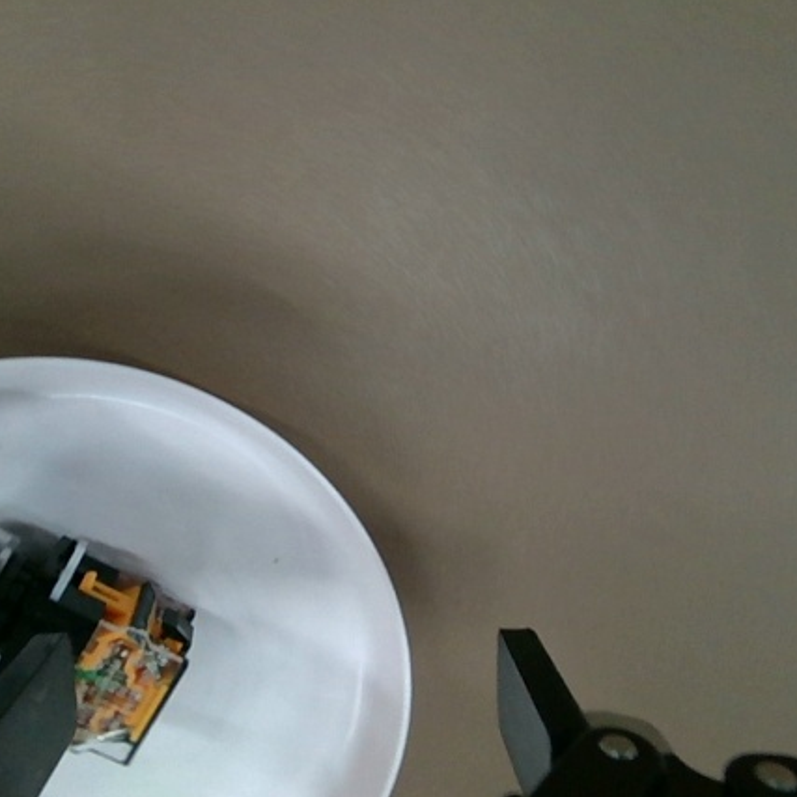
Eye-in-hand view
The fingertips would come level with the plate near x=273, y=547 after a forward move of 41 millimeters.
